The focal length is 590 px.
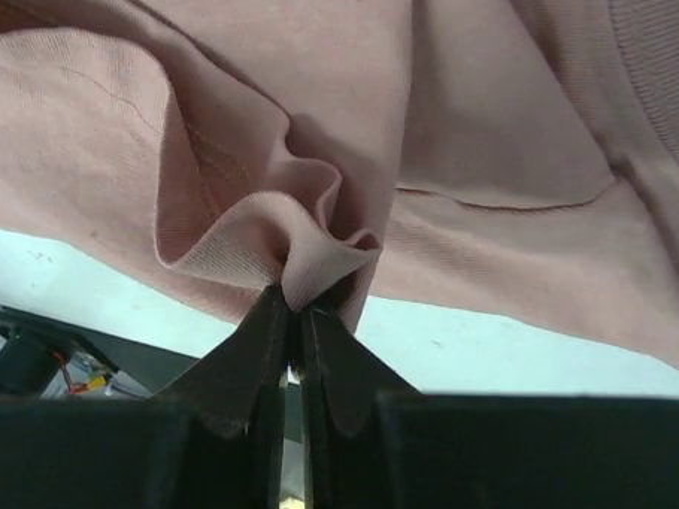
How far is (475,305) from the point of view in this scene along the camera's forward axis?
20.4 centimetres

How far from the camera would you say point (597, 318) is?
180 millimetres

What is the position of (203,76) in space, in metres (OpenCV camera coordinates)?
(-0.037, -0.049, 0.156)

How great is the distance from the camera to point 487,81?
0.417 ft

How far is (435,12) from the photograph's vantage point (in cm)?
12.0

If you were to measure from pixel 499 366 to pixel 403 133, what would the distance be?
136 millimetres

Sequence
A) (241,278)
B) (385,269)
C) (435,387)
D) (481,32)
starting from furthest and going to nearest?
(435,387), (385,269), (241,278), (481,32)

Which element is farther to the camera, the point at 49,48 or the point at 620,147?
the point at 49,48

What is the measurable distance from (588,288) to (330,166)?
83mm

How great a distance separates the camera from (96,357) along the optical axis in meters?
0.56

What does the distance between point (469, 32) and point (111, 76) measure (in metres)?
0.11

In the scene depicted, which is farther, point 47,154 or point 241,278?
point 47,154

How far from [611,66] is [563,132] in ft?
0.06

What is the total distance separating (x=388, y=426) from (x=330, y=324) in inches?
3.00

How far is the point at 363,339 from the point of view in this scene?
27.8 centimetres

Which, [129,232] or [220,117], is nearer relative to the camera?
[220,117]

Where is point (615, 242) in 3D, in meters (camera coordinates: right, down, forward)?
(0.069, -0.003, 0.148)

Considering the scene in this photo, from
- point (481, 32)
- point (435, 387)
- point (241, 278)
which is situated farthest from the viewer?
point (435, 387)

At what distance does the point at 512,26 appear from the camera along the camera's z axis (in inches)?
4.56

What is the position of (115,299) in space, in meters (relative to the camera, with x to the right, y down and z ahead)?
(-0.155, 0.031, 0.402)

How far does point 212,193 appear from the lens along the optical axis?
0.588ft

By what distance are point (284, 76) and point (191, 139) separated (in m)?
0.04

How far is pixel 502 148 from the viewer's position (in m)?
0.14
